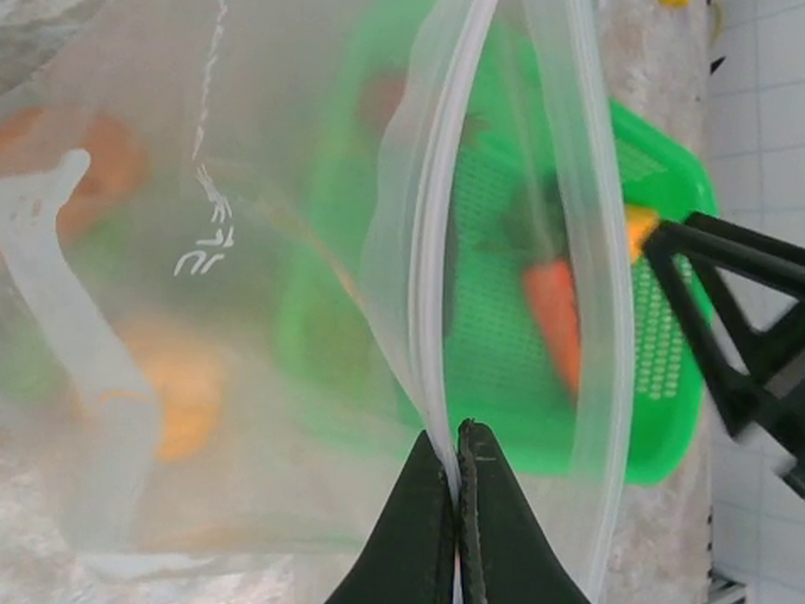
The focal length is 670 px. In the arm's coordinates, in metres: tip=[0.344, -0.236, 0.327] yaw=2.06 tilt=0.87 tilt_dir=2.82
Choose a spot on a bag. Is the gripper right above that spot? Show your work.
Bag: at (247, 241)
Spot straight below the gripper: (58, 335)
Gap right in the image ≈ 0.084 m
Gap up in the image ≈ 0.048 m
Image right, in the arm's axes = (cos(yaw), sin(yaw)) = (cos(2.06), sin(2.06)) = (-0.470, 0.883)
Image up, in the arm's axes = (-sin(yaw), cos(yaw)) = (-0.883, -0.470)
Move = gap right · image right + gap up · image up = 0.084 · (-0.470, 0.883) + 0.048 · (-0.883, -0.470) = (-0.082, 0.052) m
New position = tip + move = (0.344, -0.236) + (-0.082, 0.052) = (0.262, -0.184) m
Length of the move = √((-0.082)² + 0.052²) = 0.097 m
Lined up (within 0.02 m)? 0.097 ≥ 0.02, so no
